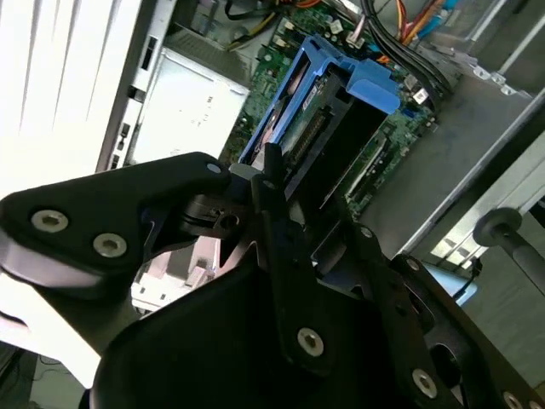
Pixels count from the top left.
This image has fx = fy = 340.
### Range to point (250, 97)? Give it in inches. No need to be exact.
17

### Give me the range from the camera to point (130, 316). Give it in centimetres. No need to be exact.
7

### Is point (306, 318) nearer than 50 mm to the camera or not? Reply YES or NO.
NO

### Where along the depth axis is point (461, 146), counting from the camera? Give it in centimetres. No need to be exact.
39

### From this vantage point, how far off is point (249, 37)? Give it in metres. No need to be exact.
0.39

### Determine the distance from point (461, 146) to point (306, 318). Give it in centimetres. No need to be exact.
39

